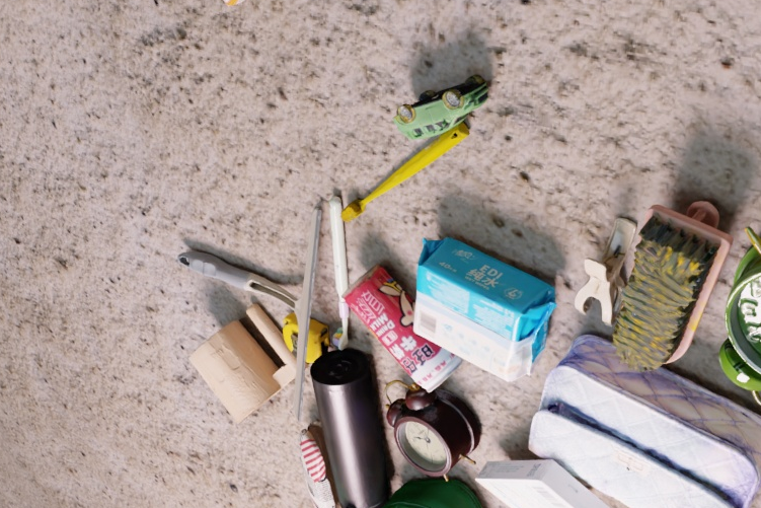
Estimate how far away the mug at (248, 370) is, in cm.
115.1
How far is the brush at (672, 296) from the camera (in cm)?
71.8
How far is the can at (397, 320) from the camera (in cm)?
94.7
